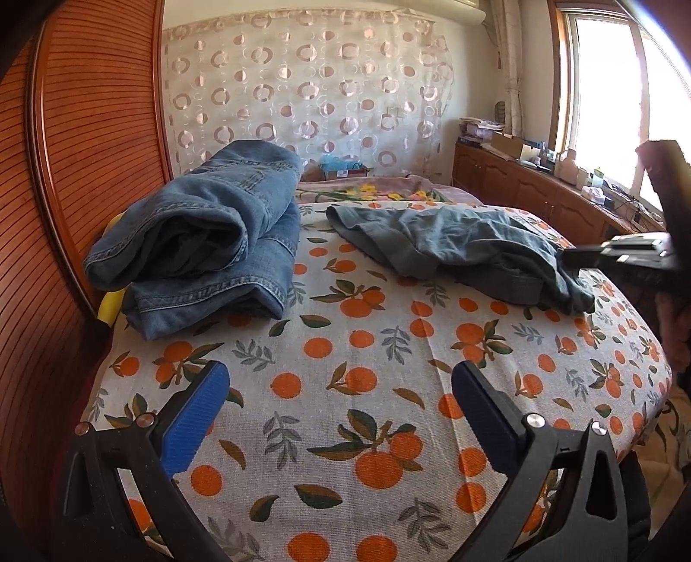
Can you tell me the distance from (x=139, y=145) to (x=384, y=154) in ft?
5.684

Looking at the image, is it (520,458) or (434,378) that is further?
(434,378)

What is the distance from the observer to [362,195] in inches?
46.83

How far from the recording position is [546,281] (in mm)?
213

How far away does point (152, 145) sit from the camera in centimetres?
75.8

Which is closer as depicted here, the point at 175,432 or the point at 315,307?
the point at 175,432

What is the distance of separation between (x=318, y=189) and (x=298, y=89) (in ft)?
3.265

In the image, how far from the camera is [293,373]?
172 millimetres

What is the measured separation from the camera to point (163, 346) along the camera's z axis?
18.5cm

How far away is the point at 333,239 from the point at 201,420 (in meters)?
0.266

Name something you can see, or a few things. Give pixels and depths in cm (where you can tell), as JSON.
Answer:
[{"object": "wooden headboard", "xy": [87, 173]}, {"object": "wooden cabinet", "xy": [540, 195], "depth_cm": 119.6}, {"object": "orange-print bed sheet", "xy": [346, 368], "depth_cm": 17.5}]

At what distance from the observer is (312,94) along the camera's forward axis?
5.076ft

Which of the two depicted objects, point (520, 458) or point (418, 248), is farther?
point (418, 248)

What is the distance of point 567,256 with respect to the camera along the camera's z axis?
0.241 meters

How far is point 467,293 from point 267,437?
214 mm

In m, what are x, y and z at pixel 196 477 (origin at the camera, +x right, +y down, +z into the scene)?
(-0.083, 0.110, 0.110)

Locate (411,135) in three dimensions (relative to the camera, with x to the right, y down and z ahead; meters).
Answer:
(0.570, -1.222, 1.823)

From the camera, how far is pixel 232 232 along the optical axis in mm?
163
